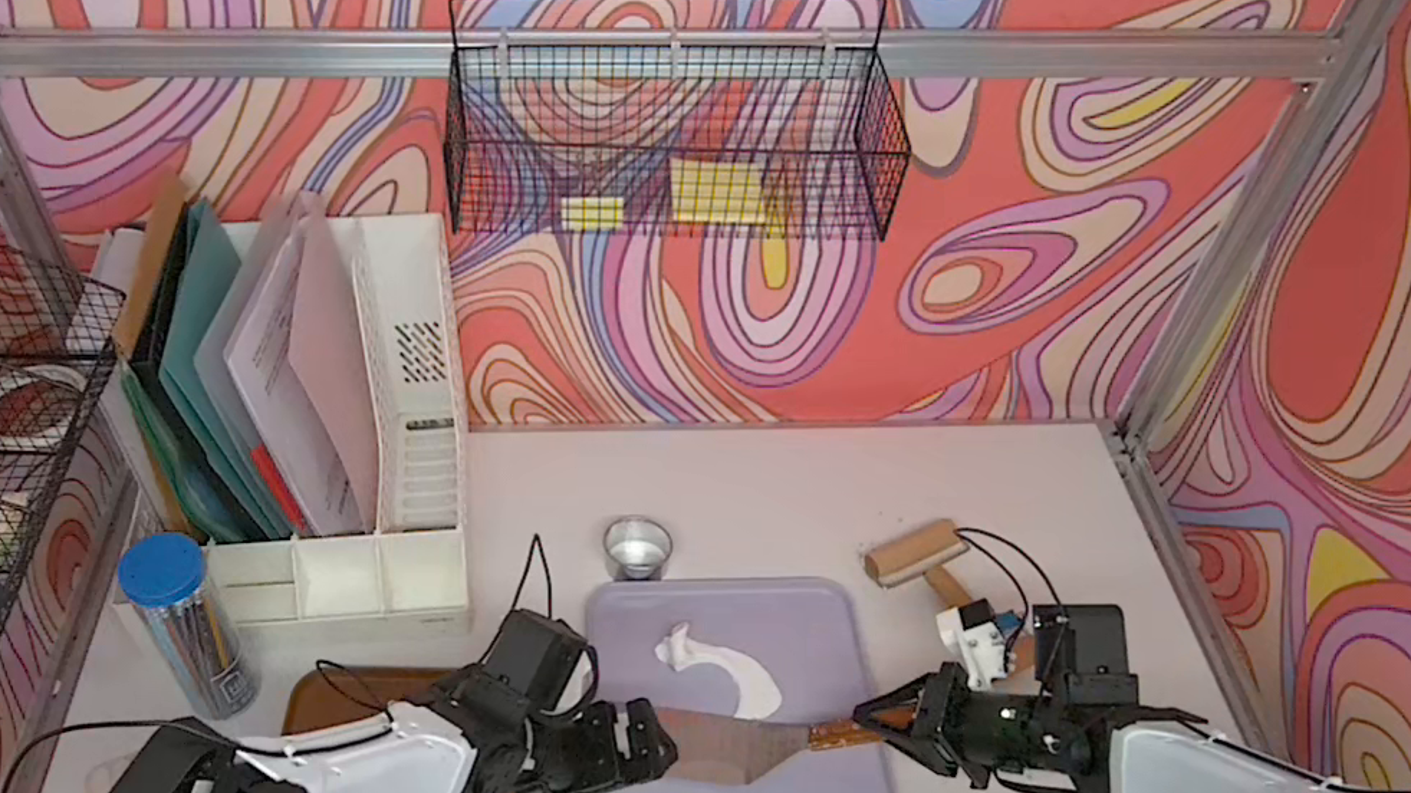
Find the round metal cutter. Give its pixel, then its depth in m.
(635, 545), 1.112 m
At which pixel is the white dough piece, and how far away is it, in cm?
(750, 696), 99.2 cm
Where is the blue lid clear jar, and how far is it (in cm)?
(194, 634), 89.3 cm
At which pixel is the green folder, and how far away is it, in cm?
(232, 503), 97.4 cm
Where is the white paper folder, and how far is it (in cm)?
(296, 362), 85.9 cm
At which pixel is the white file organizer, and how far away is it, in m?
(405, 572), 1.054 m
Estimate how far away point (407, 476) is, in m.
1.18
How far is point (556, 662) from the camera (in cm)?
76.1
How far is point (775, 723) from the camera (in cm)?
98.3
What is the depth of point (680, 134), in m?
0.99
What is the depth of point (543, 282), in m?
1.12
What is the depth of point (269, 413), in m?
0.93
